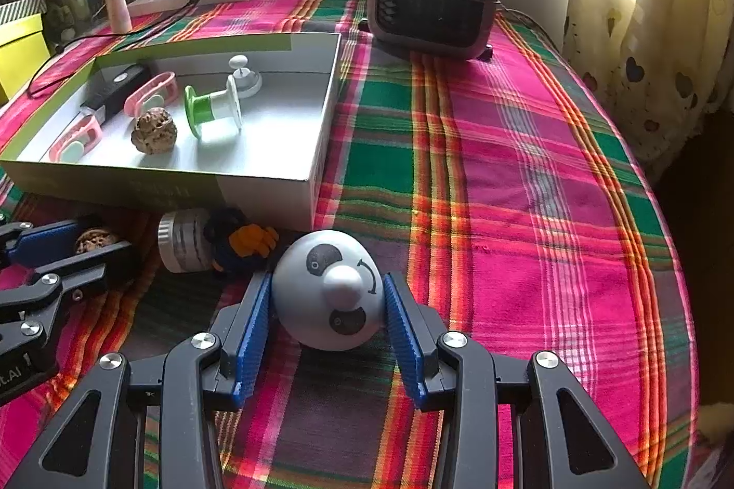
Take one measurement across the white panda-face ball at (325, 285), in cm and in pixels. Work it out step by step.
Physical span ≈ 4.5 cm
Edges: (319, 230), (334, 351)
Apparent span = √((334 − 319)² + (351 − 230)²) = 122 px
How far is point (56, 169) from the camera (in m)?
0.134
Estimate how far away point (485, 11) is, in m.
0.208
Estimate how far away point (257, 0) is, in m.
0.397
